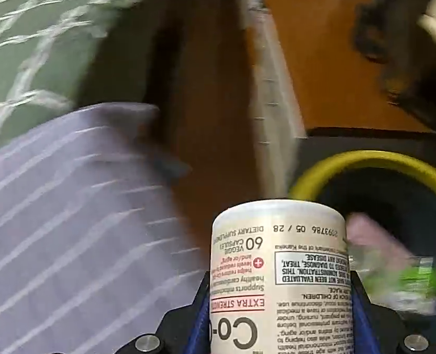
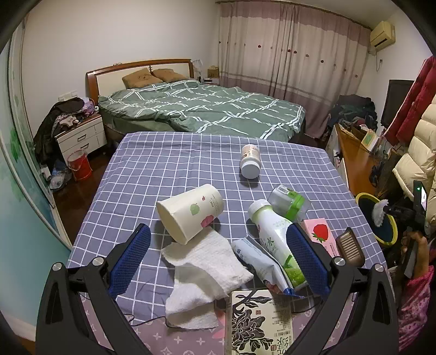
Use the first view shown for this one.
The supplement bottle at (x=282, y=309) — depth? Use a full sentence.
Relative to the camera, the supplement bottle at (x=282, y=309) sits at a depth of 7.6 centimetres.
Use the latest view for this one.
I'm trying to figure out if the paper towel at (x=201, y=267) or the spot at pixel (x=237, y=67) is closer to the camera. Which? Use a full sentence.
Of the paper towel at (x=201, y=267) and the spot at pixel (x=237, y=67), the one in front from the camera's view is the paper towel at (x=201, y=267).
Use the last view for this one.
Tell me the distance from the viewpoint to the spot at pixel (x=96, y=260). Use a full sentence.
The spot at pixel (x=96, y=260) sits 6.1 centimetres from the camera.
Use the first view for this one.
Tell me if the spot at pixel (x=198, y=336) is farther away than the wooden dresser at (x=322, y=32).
no
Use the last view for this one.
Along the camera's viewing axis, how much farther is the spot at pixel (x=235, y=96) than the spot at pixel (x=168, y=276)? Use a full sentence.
Seen from the camera, the spot at pixel (x=235, y=96) lies further off than the spot at pixel (x=168, y=276) by about 161.6 centimetres.
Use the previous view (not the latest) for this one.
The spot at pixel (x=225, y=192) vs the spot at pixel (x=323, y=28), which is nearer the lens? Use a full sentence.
When the spot at pixel (x=225, y=192) and the spot at pixel (x=323, y=28) are compared by distance to the camera, the closer is the spot at pixel (x=323, y=28).
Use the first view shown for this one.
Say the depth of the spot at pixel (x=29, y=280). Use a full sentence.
In camera coordinates, the spot at pixel (x=29, y=280) has a depth of 19.0 centimetres.
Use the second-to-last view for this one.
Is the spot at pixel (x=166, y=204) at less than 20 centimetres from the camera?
no
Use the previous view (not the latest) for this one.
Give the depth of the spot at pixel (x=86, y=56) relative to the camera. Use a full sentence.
The z-distance from the camera to the spot at pixel (x=86, y=56) is 68.6 centimetres.
